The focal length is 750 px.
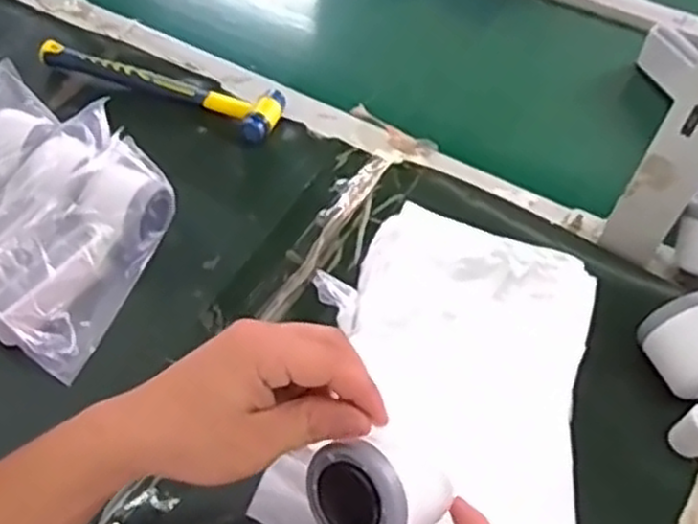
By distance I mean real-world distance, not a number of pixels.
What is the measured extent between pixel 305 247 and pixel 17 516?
32.7 cm

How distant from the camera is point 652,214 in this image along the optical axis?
57.8cm

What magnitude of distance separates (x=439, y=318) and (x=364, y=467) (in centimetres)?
17.1

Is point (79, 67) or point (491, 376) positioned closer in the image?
point (491, 376)

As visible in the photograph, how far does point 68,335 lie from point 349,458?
26.3 centimetres

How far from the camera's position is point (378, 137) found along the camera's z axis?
701mm

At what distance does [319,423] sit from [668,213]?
13.42 inches

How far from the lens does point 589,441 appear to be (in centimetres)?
53.0

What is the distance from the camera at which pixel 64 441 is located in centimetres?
34.3

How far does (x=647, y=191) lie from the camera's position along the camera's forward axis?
0.568 metres

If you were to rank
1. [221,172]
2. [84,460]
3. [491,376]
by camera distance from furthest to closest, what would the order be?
[221,172] → [491,376] → [84,460]

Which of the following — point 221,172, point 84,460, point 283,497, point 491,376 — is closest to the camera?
point 84,460

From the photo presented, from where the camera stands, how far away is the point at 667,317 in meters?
0.534

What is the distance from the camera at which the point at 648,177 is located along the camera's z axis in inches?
22.12

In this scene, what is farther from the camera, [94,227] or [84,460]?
[94,227]

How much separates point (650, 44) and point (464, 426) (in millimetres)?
495

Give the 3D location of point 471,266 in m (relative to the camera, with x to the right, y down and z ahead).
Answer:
(0.082, 0.004, 0.535)

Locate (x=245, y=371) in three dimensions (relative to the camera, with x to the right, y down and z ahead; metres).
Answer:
(-0.048, 0.050, 0.340)

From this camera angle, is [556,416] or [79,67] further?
[79,67]

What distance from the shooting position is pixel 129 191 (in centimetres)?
55.3

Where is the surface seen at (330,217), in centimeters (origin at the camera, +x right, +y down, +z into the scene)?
(-1.7, -3.6, 62.7)

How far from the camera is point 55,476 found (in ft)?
1.101

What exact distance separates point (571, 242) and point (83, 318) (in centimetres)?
38.1
